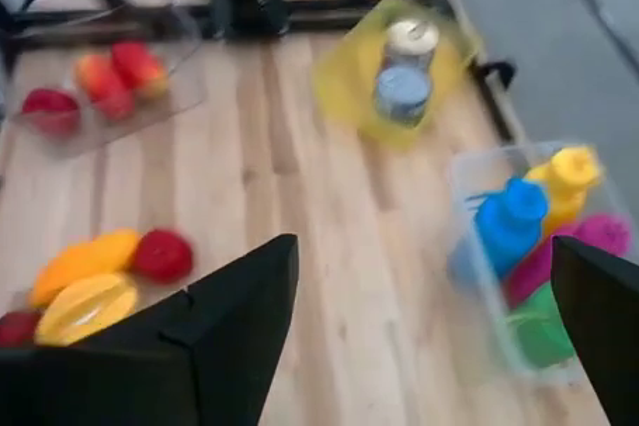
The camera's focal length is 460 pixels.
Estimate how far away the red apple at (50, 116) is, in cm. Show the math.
True span ~ 6.5 cm
Endpoints: (50, 87), (50, 137)
Apparent span = 137 - 87 = 50 px
Depth = focal length * true span / apparent span = 460 * 6.5 / 50 = 59.8 cm
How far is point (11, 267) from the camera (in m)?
0.536
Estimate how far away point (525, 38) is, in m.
2.270
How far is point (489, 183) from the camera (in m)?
0.554
